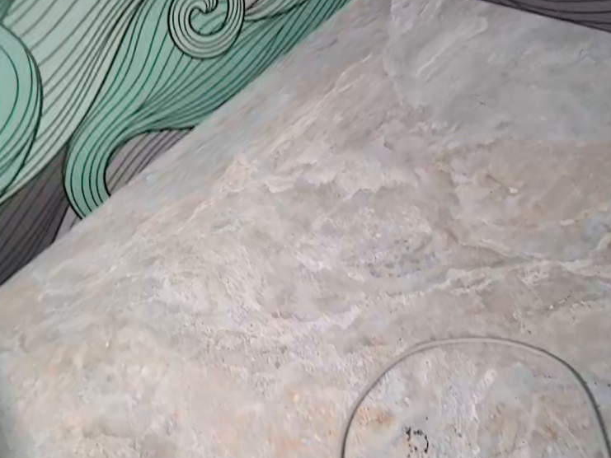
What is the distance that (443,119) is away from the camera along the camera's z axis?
1.887 feet

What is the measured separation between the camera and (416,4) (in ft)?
2.371

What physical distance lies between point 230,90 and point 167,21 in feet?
0.430

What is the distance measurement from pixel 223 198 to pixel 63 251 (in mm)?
206

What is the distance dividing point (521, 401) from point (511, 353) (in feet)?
0.111

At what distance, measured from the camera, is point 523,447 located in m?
0.362

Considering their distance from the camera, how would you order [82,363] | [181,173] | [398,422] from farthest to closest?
[181,173]
[82,363]
[398,422]

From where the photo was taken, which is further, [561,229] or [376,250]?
[376,250]

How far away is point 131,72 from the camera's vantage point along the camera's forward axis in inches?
27.62

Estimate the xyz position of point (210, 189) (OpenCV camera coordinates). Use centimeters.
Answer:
(-10.7, -4.3, 63.3)

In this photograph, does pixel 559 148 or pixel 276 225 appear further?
pixel 276 225

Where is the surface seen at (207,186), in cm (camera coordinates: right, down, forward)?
(-11.2, -4.6, 63.9)

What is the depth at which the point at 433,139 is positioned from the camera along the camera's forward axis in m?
0.560

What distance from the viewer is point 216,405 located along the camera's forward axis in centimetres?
45.8

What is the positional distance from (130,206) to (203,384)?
0.269m

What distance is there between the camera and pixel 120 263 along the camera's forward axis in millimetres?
610

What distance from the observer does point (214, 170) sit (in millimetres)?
652

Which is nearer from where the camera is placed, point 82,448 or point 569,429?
point 569,429

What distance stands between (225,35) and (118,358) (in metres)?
0.433

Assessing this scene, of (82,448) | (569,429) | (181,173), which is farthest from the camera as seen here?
(181,173)

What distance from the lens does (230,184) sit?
627 mm

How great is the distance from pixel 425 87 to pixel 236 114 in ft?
0.788

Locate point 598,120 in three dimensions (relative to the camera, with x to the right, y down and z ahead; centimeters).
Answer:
(26.5, -9.2, 50.4)
